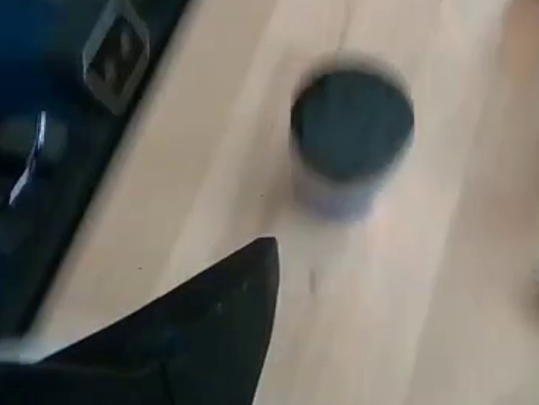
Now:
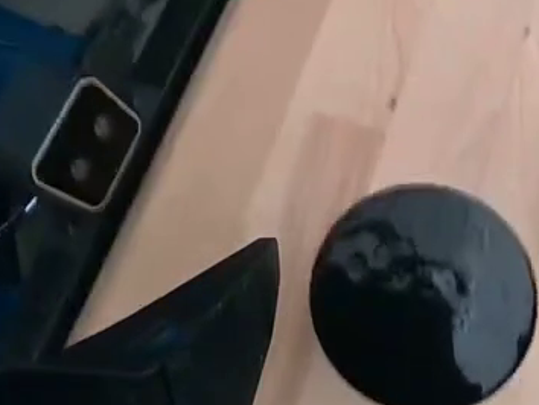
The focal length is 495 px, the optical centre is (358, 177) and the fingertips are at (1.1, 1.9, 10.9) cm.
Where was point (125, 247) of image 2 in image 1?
[124, 156]
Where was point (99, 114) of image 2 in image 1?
[123, 31]
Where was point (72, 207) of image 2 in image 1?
[99, 103]
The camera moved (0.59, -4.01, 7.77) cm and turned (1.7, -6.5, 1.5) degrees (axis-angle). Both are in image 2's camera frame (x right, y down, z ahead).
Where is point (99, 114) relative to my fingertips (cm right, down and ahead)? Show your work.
Same point in image 1: (123, 31)
Lens distortion: small
Corrected for the turn = (123, 31) rotated by (-1.7, 6.5, -1.5) degrees = (187, 58)
Disparity in x = 187 − 99 = 88 px
Pixels from centre = 187 − 358 = -171 px
Depth = (focal length × move right − pixels from centre × move ahead) ÷ disparity = (495 × 0.59 − (-171) × 7.77) ÷ 88 = (292.05 − (-1328.67)) ÷ 88 = 1620.72 ÷ 88 = 18.4 cm
Right of the camera = (x − centre x) × depth ÷ focal length = (99 − 358) × 18.4 ÷ 495 = -9.6 cm
Down from the camera = (y − centre y) × depth ÷ focal length = (114 − 177) × 18.4 ÷ 495 = -2.3 cm
From the fingertips = (right, down, depth) − fingertips = (-9.6, -2.3, 18.4) − (1.1, 1.9, 10.9) = (-10.7, -4.2, 7.5) cm
Would the fingertips close on that exact spot? no
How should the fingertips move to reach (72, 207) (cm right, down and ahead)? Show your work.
Same point in image 1: (99, 103)
Lens distortion: small
Corrected for the turn = (99, 103) rotated by (-1.7, 6.5, -1.5) degrees = (166, 127)
Disparity in x = 166 − 72 = 94 px
Pixels from centre = 166 − 358 = -192 px
Depth = (focal length × move right − pixels from centre × move ahead) ÷ disparity = (495 × 0.59 − (-192) × 7.77) ÷ 94 = (292.05 − (-1491.84)) ÷ 94 = 1783.89 ÷ 94 = 19.0 cm
Right of the camera = (x − centre x) × depth ÷ focal length = (72 − 358) × 19.0 ÷ 495 = -11.0 cm
Down from the camera = (y − centre y) × depth ÷ focal length = (207 − 177) × 19.0 ÷ 495 = 1.2 cm
From the fingertips = (right, down, depth) − fingertips = (-11.0, 1.2, 19.0) − (1.1, 1.9, 10.9) = (-12.1, -0.7, 8.1) cm
Would the fingertips close on that exact spot? no
